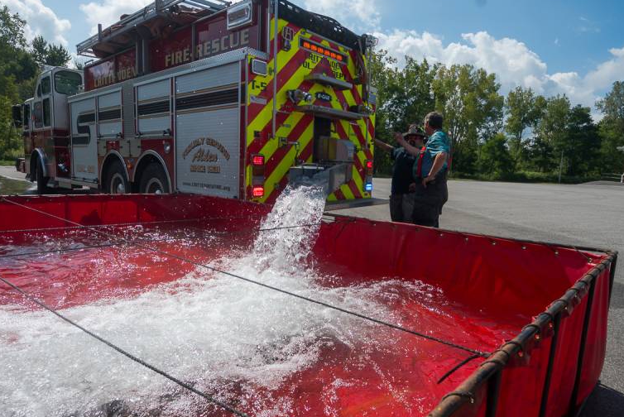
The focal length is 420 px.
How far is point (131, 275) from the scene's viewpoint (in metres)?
3.78

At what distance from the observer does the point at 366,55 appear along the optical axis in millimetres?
6730

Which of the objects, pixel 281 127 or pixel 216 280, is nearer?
pixel 216 280

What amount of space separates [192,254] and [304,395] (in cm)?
280

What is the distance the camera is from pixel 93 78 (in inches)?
352

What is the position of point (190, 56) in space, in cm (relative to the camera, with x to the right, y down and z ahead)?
(-185, -231, 632)

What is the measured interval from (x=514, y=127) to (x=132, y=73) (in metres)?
52.6

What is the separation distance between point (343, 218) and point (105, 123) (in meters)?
6.05

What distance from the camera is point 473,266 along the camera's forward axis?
317cm

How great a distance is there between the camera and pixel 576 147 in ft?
154

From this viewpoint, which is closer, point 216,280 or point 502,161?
point 216,280

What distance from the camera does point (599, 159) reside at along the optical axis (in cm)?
4748

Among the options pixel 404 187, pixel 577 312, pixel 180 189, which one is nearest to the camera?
pixel 577 312

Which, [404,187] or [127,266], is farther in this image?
[404,187]

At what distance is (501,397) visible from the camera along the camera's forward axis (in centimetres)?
124

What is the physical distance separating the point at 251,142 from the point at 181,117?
1.55 m

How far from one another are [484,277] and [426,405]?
1409 millimetres

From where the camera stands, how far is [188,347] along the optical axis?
7.94 ft

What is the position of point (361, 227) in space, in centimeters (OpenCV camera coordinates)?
(46, 18, 388)

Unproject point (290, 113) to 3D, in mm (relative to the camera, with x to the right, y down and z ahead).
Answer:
(-290, -1298, 5688)

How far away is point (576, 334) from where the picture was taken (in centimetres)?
188

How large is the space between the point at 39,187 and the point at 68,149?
6.17 feet

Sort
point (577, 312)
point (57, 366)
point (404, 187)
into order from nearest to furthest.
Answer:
point (577, 312), point (57, 366), point (404, 187)
